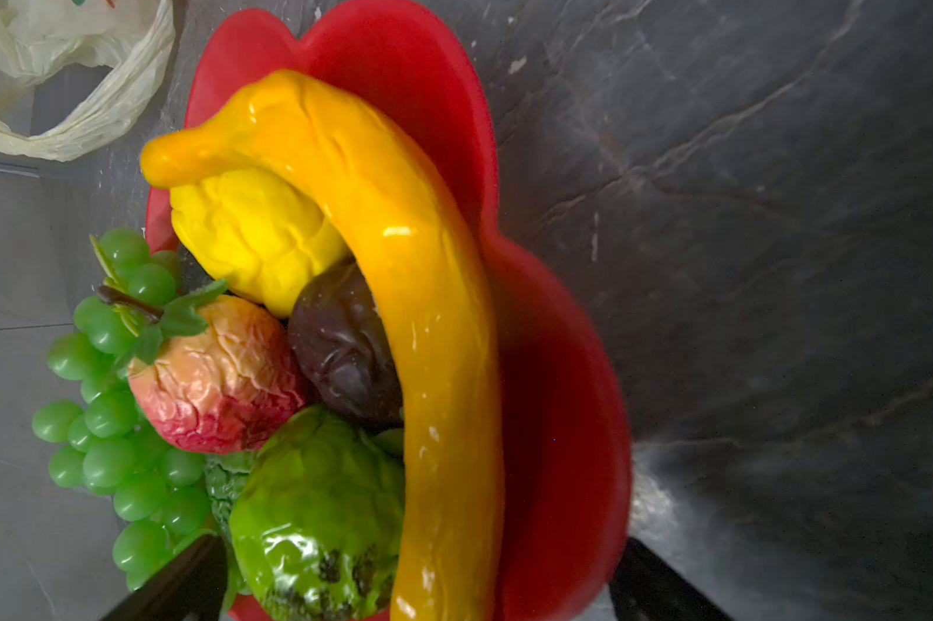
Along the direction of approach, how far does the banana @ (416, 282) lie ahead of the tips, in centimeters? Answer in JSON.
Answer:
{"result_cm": 1.5}
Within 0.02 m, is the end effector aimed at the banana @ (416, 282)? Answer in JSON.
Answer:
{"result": false}
